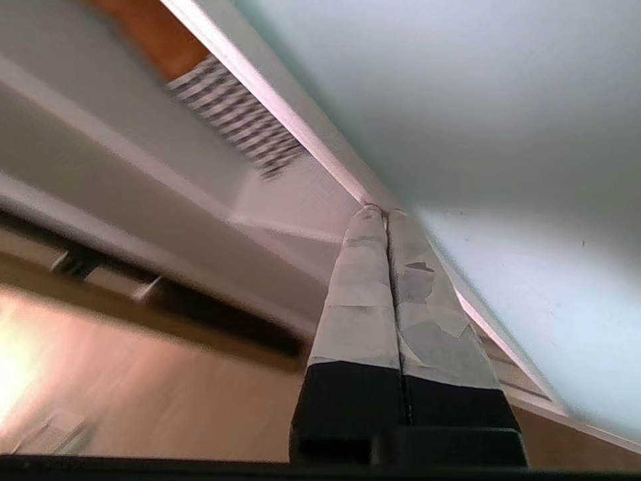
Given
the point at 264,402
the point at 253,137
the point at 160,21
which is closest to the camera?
the point at 160,21

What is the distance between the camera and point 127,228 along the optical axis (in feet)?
2.14

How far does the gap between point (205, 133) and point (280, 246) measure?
0.28 meters

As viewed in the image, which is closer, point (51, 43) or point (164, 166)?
point (51, 43)

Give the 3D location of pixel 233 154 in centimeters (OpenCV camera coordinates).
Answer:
(-15.2, -15.1, 75.7)

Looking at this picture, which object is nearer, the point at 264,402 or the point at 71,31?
the point at 71,31

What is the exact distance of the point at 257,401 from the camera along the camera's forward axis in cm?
127.8

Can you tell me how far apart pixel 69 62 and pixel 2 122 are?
10.7cm

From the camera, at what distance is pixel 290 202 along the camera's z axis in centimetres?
69.2

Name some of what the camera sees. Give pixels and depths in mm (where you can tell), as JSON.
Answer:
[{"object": "houndstooth bag", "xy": [234, 120], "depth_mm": 624}, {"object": "door", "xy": [547, 168]}]

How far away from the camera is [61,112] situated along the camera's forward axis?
55.6 centimetres

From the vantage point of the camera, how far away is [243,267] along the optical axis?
842 millimetres

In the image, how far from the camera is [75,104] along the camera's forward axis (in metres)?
0.56

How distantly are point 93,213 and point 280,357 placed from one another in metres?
0.75

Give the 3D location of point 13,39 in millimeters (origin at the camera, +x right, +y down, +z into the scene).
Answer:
(-355, -233, 506)

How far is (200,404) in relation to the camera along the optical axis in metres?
1.34

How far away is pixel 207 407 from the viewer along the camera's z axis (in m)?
1.32

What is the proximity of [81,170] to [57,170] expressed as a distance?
0.095ft
